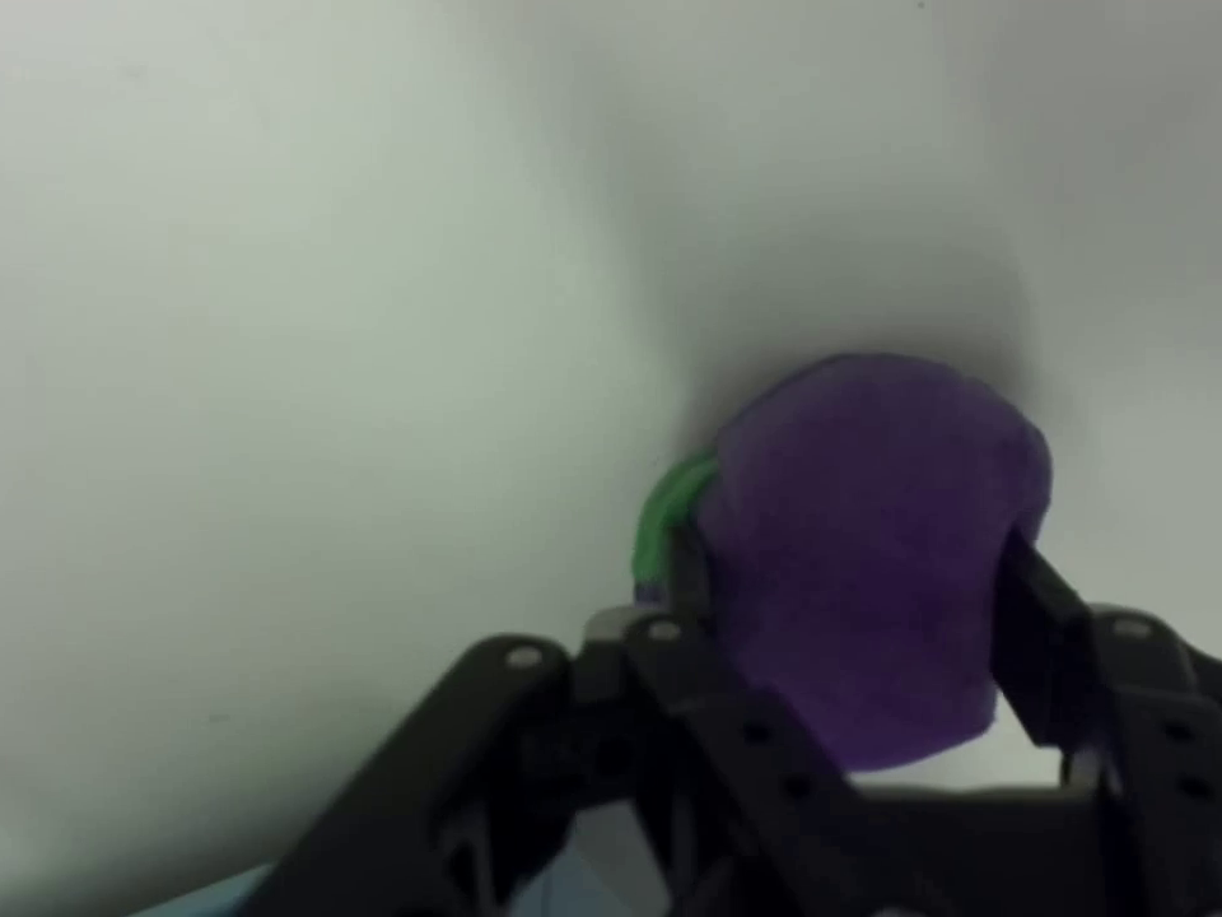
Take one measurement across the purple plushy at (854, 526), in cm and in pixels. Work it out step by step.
Physical size ≈ 6.0 cm
Endpoints: (726, 421), (992, 641)
Size in the image = √((992 - 726)² + (641 - 421)²) = 345 px
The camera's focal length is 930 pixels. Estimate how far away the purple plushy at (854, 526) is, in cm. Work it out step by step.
Distance = focal length · physical size / size in the image = 930 · 6.0 / 345 = 16.2 cm
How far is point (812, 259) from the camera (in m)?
0.179
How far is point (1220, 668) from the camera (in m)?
0.126
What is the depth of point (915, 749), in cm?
16.1
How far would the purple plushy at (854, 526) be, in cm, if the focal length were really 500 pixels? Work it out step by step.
Distance = focal length · physical size / size in the image = 500 · 6.0 / 345 = 8.7 cm
